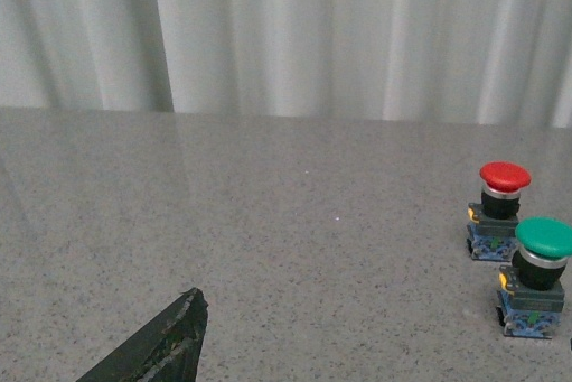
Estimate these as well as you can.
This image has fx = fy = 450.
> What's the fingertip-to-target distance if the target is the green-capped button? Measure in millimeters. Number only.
198
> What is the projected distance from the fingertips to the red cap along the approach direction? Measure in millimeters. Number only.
225
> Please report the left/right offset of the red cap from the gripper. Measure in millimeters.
right by 114
